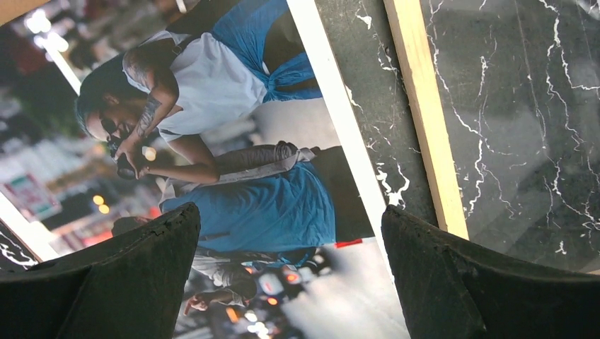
> What is the depth value of pixel x=348, y=312 in inches? Reply in plain English.
Roughly 11.7 inches.
> What depth does the camera see pixel x=369, y=233 at in inches? Reply in plain English.
It's about 10.3 inches away.
> Is it pixel x=321, y=282 or pixel x=454, y=179 that's farther from the camera? Reply in plain English.
That would be pixel x=321, y=282.
> Which object, pixel x=235, y=124 or pixel x=330, y=321, has more distance to the camera? Reply in plain English.
Pixel x=330, y=321 is further away.
> How far from the camera would you say pixel x=82, y=29 is in inches? Reply in plain English.
It's roughly 7.9 inches from the lens.
